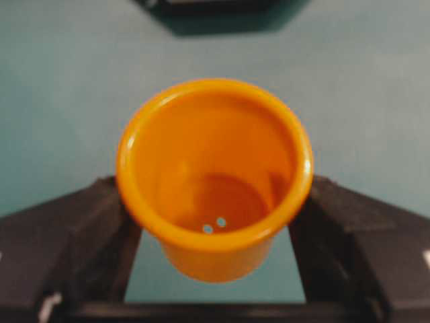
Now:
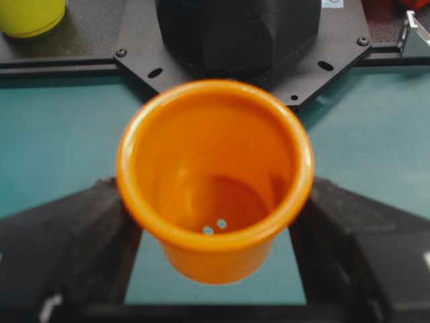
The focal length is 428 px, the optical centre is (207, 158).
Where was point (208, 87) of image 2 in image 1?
moved
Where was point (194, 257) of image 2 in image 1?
on the gripper
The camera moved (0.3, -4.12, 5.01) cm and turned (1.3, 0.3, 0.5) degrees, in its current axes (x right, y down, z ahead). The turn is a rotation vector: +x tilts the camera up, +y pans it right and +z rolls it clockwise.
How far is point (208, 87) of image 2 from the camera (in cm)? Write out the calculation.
In image 1: it moved, so can't triangulate
Depth by eye ≈ 13.0 cm
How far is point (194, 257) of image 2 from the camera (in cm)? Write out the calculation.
In image 1: it moves with the camera, so can't triangulate
Depth by eye ≈ 11.0 cm
